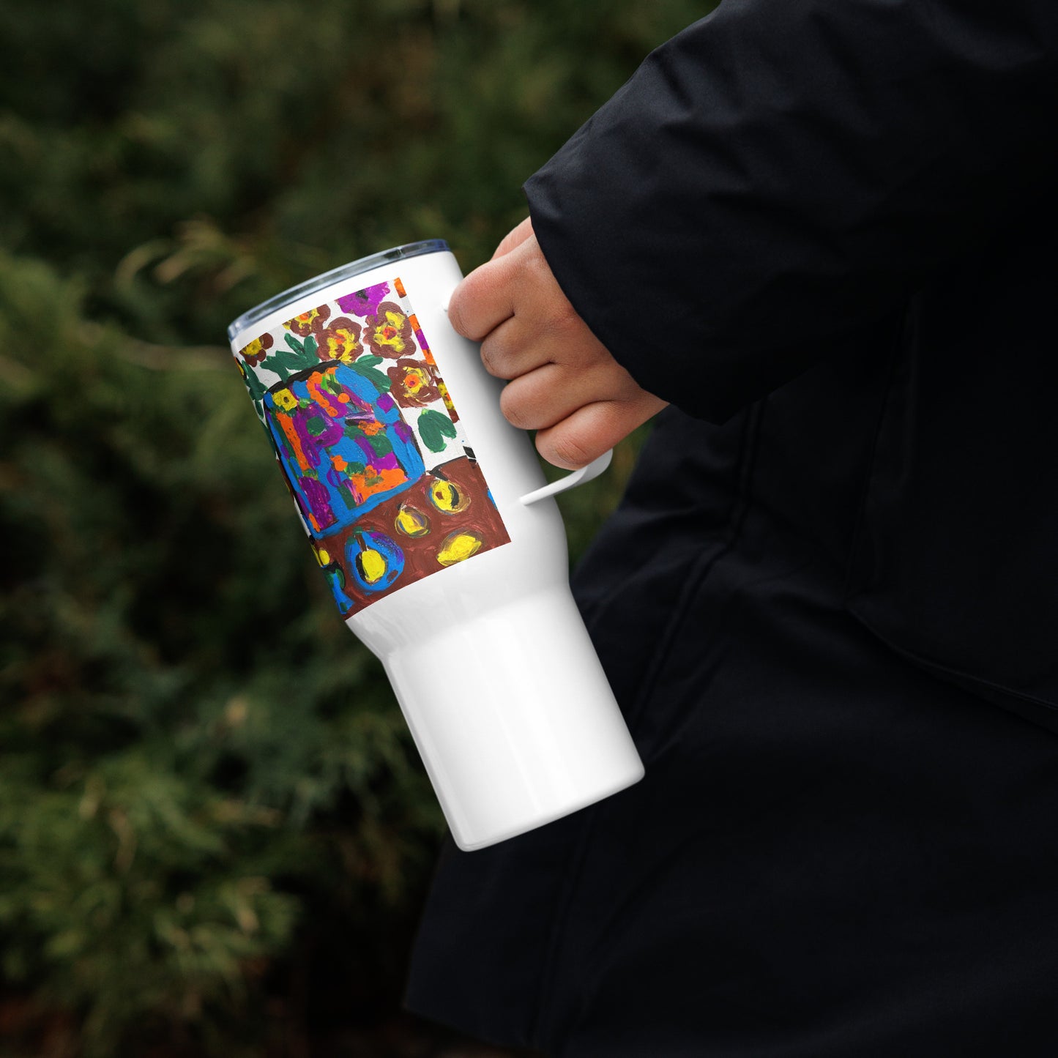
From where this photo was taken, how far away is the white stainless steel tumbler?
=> around 49.9 centimeters
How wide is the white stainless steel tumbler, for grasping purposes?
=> around 10.2 centimeters
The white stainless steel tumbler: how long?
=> around 20.0 centimeters
